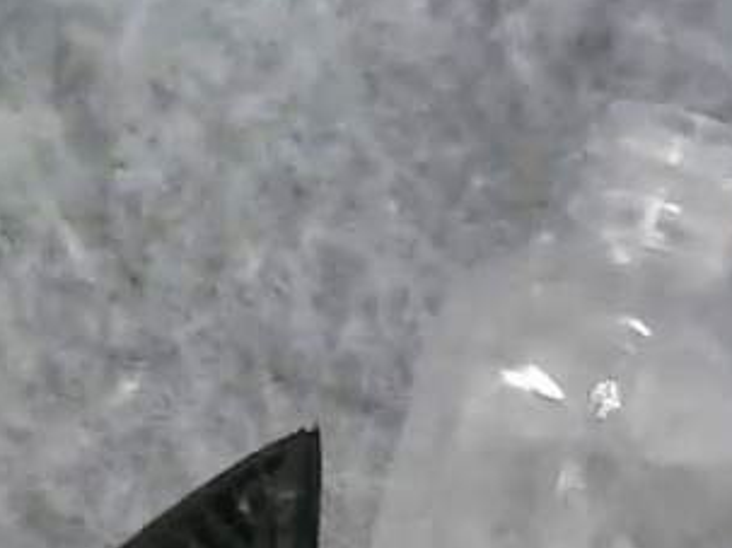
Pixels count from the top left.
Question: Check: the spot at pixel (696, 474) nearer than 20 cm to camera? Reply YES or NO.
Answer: YES

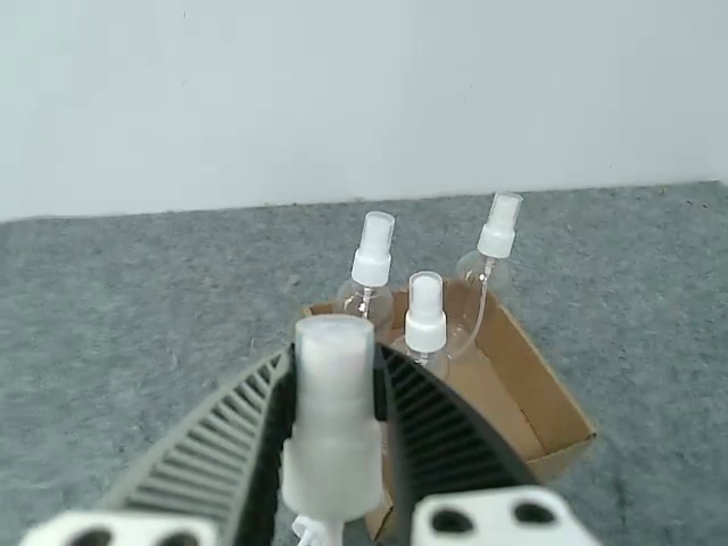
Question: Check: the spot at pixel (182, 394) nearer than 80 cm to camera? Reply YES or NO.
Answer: YES

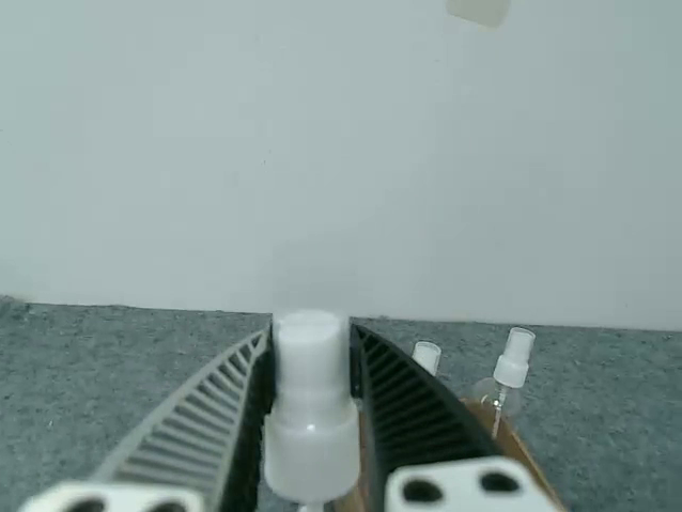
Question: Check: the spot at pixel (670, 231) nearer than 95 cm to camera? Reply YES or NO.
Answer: YES

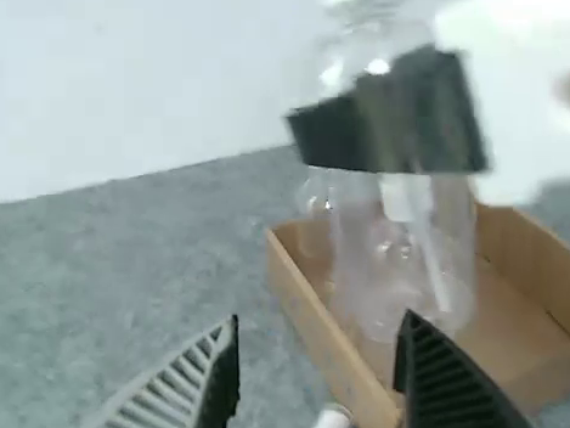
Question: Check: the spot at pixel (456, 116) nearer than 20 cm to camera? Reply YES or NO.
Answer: YES

